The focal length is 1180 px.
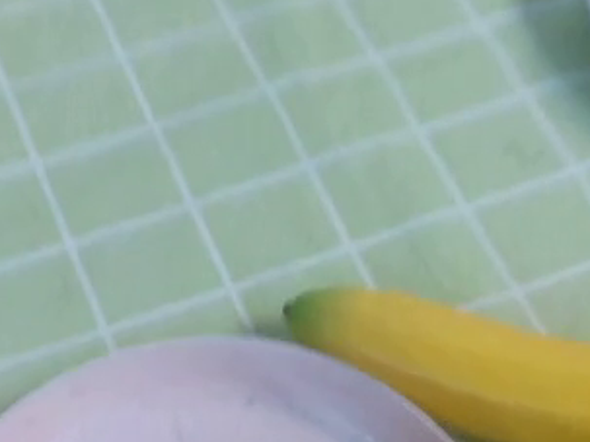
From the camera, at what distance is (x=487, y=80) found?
0.483 meters

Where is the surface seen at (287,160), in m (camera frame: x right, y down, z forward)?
(-0.003, -0.023, 0.457)

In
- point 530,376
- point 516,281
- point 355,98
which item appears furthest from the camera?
point 355,98

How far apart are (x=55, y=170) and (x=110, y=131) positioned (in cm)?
2.7

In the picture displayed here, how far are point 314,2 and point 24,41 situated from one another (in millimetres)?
120

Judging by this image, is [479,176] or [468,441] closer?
[468,441]

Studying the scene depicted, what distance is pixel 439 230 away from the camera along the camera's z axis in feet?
1.448

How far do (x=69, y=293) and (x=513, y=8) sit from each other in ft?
0.729

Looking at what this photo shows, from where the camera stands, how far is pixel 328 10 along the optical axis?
19.75 inches

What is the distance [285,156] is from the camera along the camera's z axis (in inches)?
18.02

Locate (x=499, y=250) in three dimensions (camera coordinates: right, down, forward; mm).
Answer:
(75, 11, 437)

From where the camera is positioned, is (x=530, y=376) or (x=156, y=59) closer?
(x=530, y=376)

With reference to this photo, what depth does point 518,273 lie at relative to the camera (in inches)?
17.02

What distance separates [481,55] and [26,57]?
18.4 cm

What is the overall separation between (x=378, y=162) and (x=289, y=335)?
0.277 ft

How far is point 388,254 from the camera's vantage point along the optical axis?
435mm

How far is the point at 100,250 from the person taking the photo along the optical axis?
0.431 metres

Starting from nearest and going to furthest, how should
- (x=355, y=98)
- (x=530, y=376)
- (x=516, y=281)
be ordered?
(x=530, y=376) < (x=516, y=281) < (x=355, y=98)

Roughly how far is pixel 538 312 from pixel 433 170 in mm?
71

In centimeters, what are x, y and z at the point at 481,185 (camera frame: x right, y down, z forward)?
(7.1, -1.3, 45.4)

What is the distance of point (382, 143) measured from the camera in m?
0.463

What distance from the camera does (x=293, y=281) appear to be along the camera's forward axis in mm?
426
